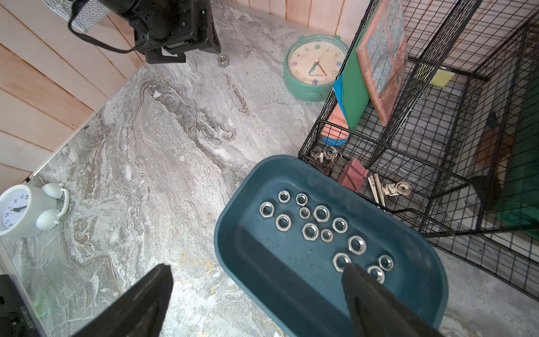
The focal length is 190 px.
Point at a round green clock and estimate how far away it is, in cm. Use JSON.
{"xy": [315, 56], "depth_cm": 36.8}
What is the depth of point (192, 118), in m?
0.398
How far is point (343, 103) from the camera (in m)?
0.248
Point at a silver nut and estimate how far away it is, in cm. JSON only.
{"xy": [223, 62], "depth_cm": 43.4}
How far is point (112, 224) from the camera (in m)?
0.340
